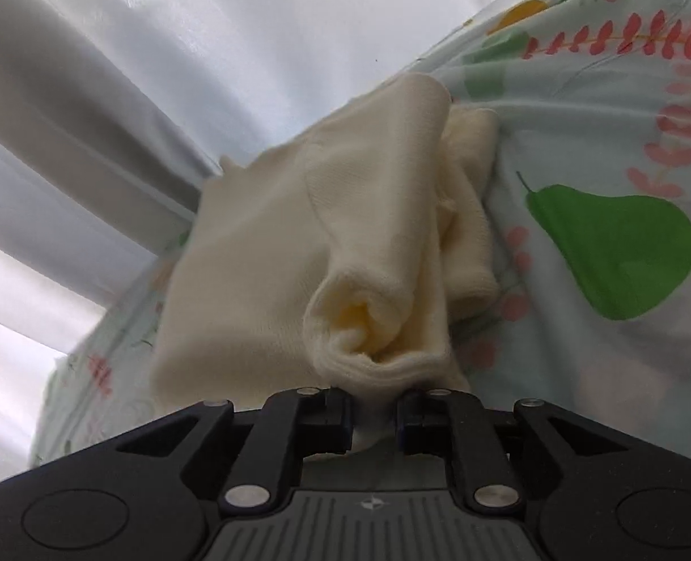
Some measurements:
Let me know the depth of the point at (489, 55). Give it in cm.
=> 25.0 cm
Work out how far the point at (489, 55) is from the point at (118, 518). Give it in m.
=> 0.307 m
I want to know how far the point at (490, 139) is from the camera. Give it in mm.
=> 207 mm
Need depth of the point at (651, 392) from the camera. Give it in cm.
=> 10.3 cm
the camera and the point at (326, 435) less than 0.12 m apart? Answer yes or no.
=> yes
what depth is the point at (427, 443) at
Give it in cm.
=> 9.0 cm
